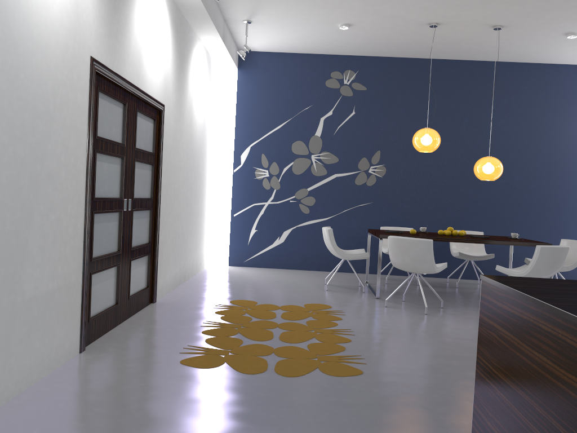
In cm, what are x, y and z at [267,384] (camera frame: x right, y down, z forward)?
(-13, 104, 309)

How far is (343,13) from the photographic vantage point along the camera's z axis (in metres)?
6.26

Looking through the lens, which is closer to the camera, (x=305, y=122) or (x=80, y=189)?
(x=80, y=189)

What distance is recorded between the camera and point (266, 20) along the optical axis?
6.62m

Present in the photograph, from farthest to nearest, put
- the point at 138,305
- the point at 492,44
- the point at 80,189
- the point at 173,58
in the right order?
the point at 492,44 > the point at 173,58 > the point at 138,305 > the point at 80,189

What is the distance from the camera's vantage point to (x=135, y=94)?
431 cm

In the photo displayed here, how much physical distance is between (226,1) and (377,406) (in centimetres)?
505

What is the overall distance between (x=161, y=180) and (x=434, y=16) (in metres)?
3.88

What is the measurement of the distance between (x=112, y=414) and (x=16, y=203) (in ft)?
3.99

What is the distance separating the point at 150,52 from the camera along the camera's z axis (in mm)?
4656

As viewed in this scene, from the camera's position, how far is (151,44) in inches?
184

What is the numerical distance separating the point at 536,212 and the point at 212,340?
617 centimetres

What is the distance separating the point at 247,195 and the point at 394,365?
16.4 feet

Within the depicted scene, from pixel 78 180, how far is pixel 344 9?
4164 millimetres

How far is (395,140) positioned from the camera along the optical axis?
26.4ft

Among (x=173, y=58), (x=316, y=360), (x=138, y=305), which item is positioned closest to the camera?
(x=316, y=360)

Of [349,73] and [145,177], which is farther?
[349,73]

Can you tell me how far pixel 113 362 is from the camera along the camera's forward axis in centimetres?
334

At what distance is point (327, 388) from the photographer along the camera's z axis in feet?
10.1

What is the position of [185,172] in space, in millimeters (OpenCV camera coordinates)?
(-1286, -543, 6216)

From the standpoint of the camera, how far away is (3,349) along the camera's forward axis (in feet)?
8.52

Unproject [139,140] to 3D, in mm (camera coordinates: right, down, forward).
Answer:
(-1372, -703, 4601)

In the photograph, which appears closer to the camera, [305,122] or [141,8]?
[141,8]
